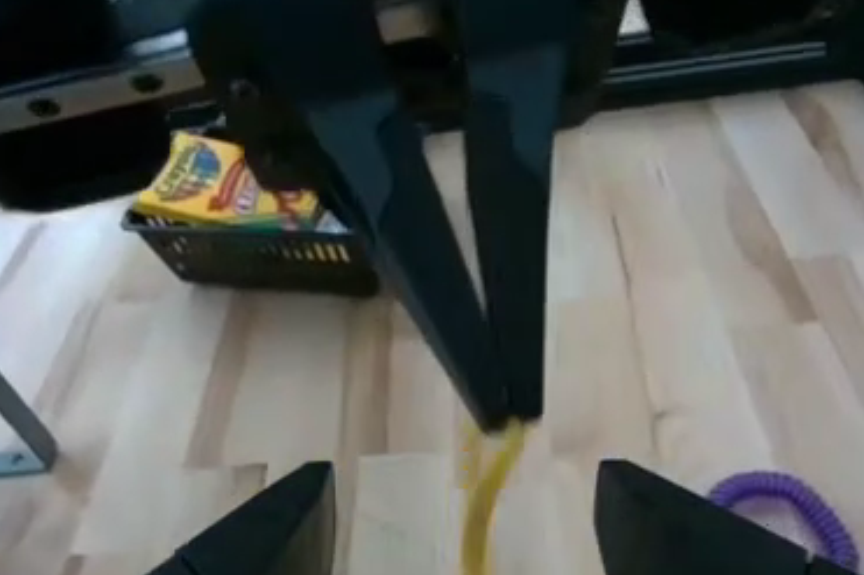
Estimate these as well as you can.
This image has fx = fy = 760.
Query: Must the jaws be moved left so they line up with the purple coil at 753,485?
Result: no
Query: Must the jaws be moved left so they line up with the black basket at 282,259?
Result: yes
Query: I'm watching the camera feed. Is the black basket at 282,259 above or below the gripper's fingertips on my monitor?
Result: In the photo, the black basket at 282,259 is above the gripper's fingertips.
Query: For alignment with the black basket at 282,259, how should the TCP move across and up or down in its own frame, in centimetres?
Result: Shift 7.5 centimetres to the left and 3.7 centimetres down.
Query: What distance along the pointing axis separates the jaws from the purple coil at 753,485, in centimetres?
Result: 16.2 centimetres or so.
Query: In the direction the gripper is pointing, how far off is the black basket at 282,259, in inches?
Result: Still 12.2 inches.
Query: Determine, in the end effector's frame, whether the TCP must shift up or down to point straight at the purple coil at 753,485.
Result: To aim directly at the purple coil at 753,485, the end effector must shift, in its own frame, down.
